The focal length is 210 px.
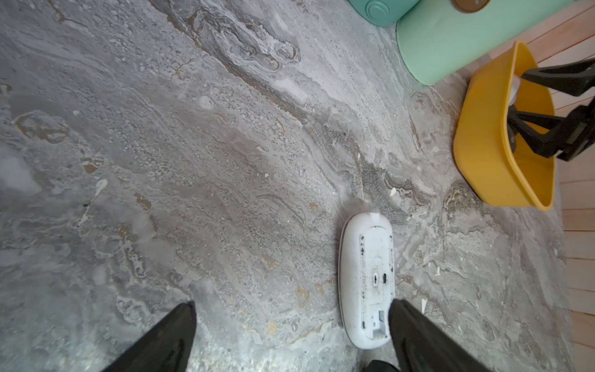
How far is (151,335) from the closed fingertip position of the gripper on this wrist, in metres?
0.054

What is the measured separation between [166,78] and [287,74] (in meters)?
0.102

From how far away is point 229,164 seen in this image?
163 mm

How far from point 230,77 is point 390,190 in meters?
0.199

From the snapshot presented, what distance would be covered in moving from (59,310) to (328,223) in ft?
0.608

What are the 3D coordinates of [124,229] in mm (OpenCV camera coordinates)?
(-104, 23, 130)

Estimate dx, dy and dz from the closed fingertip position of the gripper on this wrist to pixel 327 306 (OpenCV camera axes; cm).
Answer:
(3.1, 4.7, 9.2)

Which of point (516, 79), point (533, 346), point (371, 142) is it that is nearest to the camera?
point (371, 142)

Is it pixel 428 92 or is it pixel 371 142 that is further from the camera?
pixel 428 92

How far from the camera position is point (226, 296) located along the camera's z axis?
15.1 centimetres

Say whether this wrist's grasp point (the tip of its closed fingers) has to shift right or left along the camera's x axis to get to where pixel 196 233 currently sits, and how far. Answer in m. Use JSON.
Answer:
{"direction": "left", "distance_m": 0.068}

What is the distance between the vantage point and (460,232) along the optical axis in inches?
11.79

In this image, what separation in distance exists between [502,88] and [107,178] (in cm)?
44.0

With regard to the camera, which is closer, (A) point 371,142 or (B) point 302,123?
(B) point 302,123

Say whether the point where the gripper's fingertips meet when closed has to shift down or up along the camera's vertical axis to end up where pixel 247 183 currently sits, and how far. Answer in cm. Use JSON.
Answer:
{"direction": "up", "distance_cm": 5.6}

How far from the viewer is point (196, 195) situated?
0.150m

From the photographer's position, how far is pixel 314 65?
21.2 centimetres

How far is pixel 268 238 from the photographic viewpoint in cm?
17.0

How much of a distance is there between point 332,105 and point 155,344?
21.6 cm

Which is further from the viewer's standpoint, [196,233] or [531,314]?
[531,314]

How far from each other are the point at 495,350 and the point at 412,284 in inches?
8.25

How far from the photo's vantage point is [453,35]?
23.6 centimetres

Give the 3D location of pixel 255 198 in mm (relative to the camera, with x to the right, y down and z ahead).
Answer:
(-30, 6, 169)

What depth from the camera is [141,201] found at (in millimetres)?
135

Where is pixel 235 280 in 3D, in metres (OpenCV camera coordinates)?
(-0.042, 0.062, 0.155)

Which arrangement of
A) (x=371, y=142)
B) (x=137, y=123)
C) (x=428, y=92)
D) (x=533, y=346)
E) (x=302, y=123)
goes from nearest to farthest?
1. (x=137, y=123)
2. (x=302, y=123)
3. (x=371, y=142)
4. (x=428, y=92)
5. (x=533, y=346)

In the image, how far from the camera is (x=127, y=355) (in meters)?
0.064
